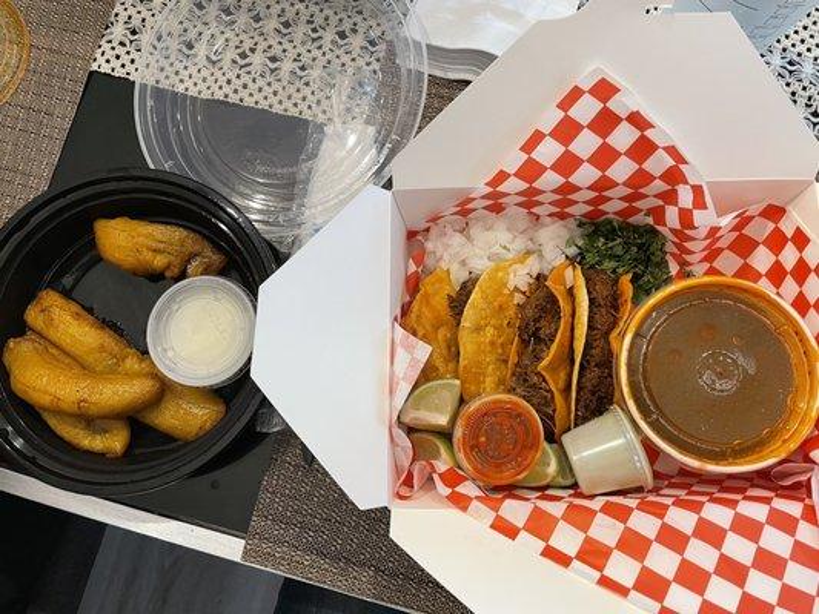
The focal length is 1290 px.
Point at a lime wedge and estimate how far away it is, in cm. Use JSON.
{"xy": [432, 406], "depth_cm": 67.4}
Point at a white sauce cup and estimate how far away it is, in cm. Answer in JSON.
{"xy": [607, 455], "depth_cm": 65.3}
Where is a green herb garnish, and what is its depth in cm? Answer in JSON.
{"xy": [626, 252], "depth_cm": 70.9}
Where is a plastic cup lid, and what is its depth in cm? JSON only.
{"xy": [202, 332], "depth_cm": 73.4}
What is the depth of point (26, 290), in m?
0.754
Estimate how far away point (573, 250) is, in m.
0.714
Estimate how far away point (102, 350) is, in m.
0.731
